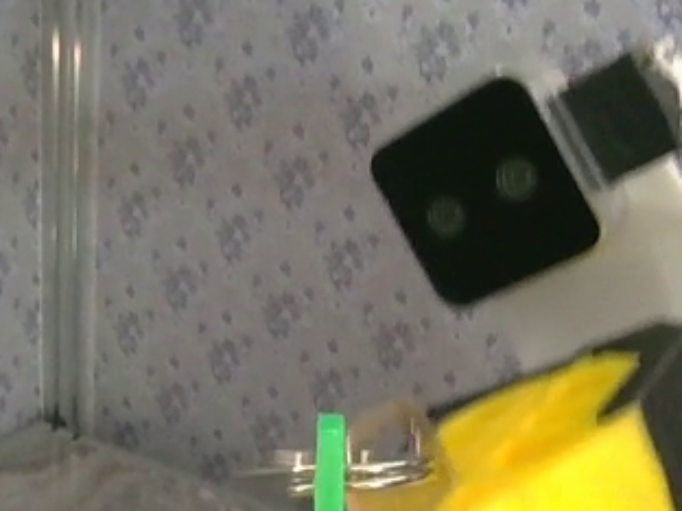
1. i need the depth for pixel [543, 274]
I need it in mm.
approximately 181mm
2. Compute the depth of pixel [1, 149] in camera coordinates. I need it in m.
approximately 0.81m
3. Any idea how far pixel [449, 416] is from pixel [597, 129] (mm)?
approximately 65mm
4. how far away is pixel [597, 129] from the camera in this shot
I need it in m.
approximately 0.18m
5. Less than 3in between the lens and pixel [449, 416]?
no
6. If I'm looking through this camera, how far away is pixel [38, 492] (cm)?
approximately 77cm
